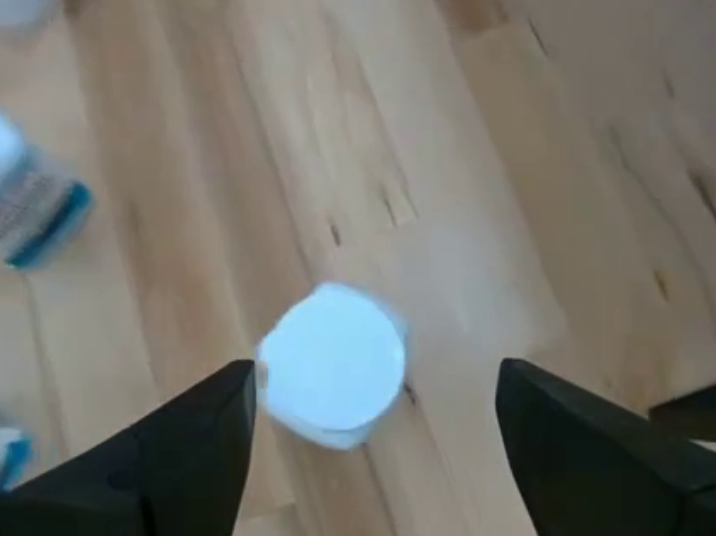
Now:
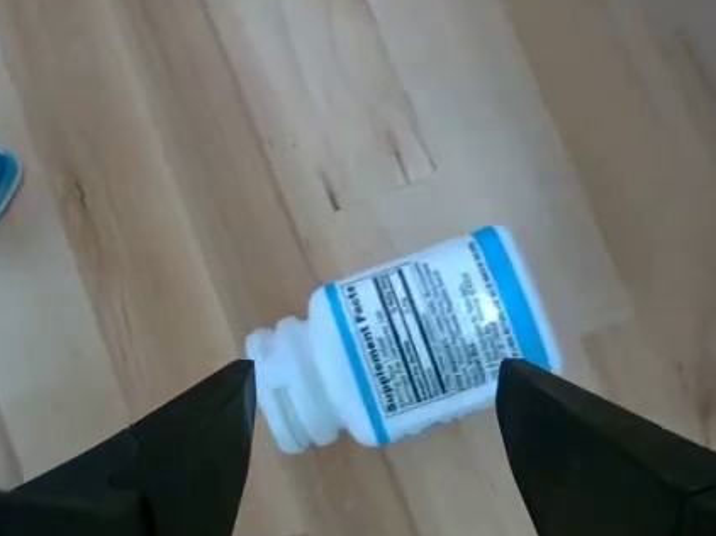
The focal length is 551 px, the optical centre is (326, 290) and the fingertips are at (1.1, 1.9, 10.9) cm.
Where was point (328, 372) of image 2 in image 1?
[320, 366]
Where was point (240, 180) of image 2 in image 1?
[263, 218]
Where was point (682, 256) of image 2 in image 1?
[610, 294]
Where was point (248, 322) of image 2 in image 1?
[261, 328]
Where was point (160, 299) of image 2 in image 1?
[192, 308]
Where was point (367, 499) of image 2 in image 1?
[347, 478]
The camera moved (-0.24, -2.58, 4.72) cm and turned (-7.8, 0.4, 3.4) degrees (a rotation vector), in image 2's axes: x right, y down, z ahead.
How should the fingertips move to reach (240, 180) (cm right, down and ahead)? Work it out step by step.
Match in image 1: (263, 218)
Lens distortion: small
Corrected for the turn = (263, 218) rotated by (7.8, -0.4, -3.4) degrees = (251, 144)
Disparity in y = 144 − 180 = -36 px
Pixels from centre = 144 − 290 = -146 px
Depth = (focal length × move down − pixels from centre × move ahead) ÷ disparity = (551 × (-2.58) − (-146) × 4.72) ÷ (-36) = (-1421.58 − (-689.12)) ÷ (-36) = -732.46 ÷ (-36) = 20.3 cm
Right of the camera = (x − centre x) × depth ÷ focal length = (240 − 326) × 20.3 ÷ 551 = -3.2 cm
Down from the camera = (y − centre y) × depth ÷ focal length = (180 − 290) × 20.3 ÷ 551 = -4.1 cm
Offset = (right, down, depth) − fingertips = (-3.2, -4.1, 20.3) − (1.1, 1.9, 10.9) = (-4.3, -6.0, 9.4) cm
Would closing now pinch that exact spot? no
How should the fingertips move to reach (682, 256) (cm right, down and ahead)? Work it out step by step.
Match in image 1: (610, 294)
Lens distortion: small
Corrected for the turn = (610, 294) rotated by (7.8, -0.4, -3.4) degrees = (606, 202)
Disparity in x = 606 − 682 = -76 px
Pixels from centre = 606 − 326 = 280 px
Depth = (focal length × move right − pixels from centre × move ahead) ÷ disparity = (551 × (-0.24) − 280 × 4.72) ÷ (-76) = (-132.24 − 1321.6) ÷ (-76) = -1453.84 ÷ (-76) = 19.1 cm
Right of the camera ≈ 12.5 cm
Down from the camera ≈ -1.2 cm
Offset = (right, down, depth) − fingertips = (12.5, -1.2, 19.1) − (1.1, 1.9, 10.9) = (11.4, -3.1, 8.2) cm
Would closing now pinch that exact spot? no
